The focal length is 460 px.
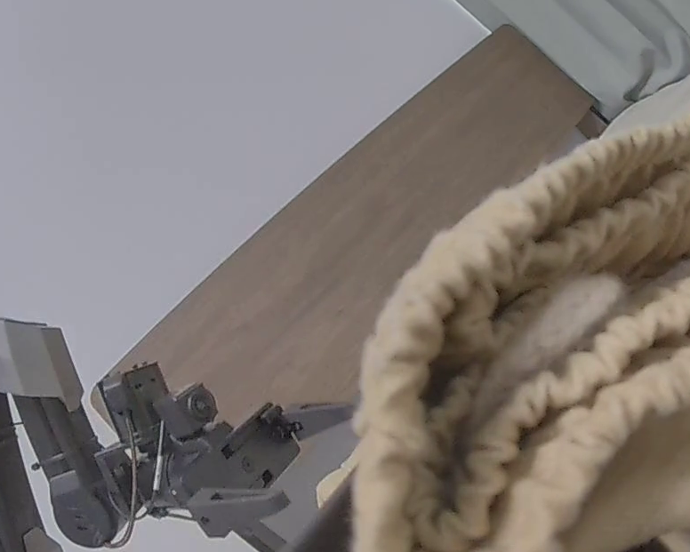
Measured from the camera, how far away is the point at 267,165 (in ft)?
3.684

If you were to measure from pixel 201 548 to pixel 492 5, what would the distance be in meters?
1.606

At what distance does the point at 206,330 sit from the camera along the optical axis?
3.277 ft

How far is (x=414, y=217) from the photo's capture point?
1.091 meters

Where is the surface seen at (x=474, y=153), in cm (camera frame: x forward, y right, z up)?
(114.2, 33.1, 31.5)

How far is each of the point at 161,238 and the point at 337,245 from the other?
0.400 metres

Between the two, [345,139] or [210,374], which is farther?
[345,139]

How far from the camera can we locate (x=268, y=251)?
41.09 inches

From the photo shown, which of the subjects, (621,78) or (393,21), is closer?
(621,78)

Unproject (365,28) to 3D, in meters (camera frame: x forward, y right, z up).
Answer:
(1.234, 0.035, 0.715)

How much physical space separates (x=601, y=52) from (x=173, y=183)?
118.1cm

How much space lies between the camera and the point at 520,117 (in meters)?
1.176

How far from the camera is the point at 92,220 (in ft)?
3.439

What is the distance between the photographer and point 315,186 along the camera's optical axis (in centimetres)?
108.3

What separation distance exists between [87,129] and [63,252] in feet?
0.993

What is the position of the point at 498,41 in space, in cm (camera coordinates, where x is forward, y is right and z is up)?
(120.8, 44.1, 69.8)

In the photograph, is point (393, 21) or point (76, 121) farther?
point (393, 21)

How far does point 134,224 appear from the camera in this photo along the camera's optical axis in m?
1.058

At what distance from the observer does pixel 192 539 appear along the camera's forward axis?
3.222ft

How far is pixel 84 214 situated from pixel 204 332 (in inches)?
15.66
